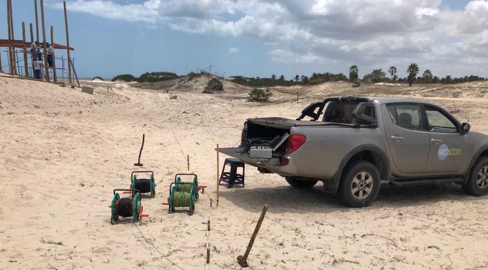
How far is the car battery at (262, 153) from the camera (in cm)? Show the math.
Opposite edges: (249, 152), (272, 152)
True span ≈ 36.5 cm
Span in pixels = 272 - 249 = 23 px
Focal length ≈ 400 px
Depth = focal length * true span / span in pixels = 400 * 36.5 / 23 = 634.8 cm
